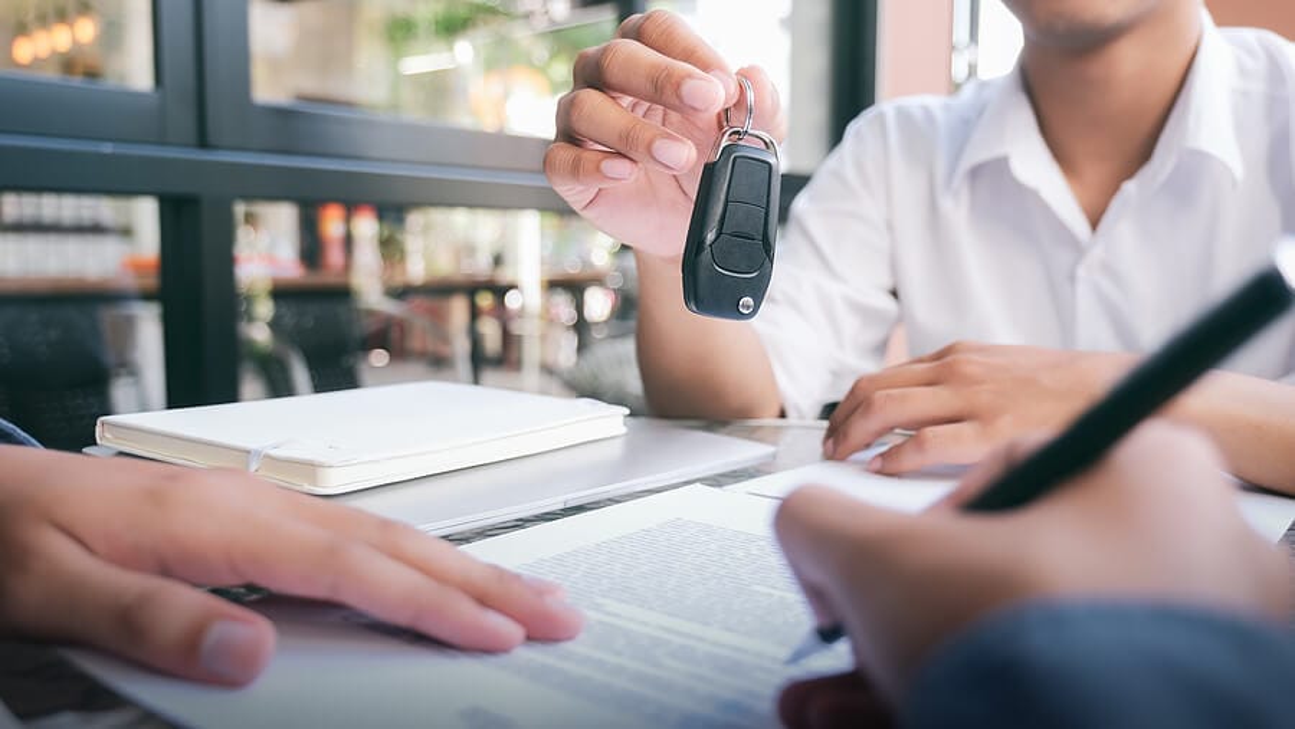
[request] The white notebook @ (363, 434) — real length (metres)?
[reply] Measured end to end, the white notebook @ (363, 434) is approximately 0.226 m.
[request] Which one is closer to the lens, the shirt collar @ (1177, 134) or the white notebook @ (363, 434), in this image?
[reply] Between the shirt collar @ (1177, 134) and the white notebook @ (363, 434), the one closer to the camera is the white notebook.
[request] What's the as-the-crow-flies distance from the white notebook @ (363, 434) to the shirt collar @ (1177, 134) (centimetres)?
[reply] Going straight from the white notebook @ (363, 434) to the shirt collar @ (1177, 134) covers 52.9 cm.
